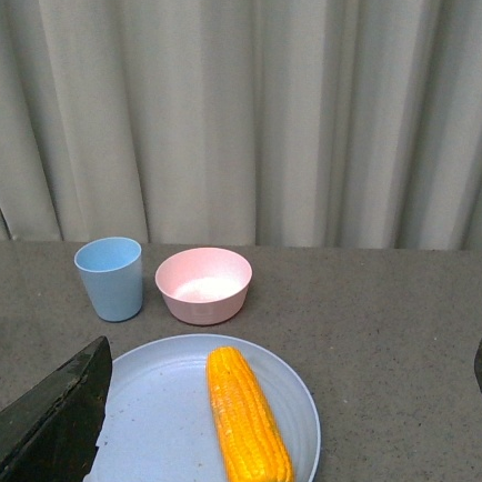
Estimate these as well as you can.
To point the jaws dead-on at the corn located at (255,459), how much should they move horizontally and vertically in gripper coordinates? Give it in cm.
left by 0.3 centimeters and down by 23.0 centimeters
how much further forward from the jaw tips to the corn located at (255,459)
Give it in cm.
13.0 centimeters
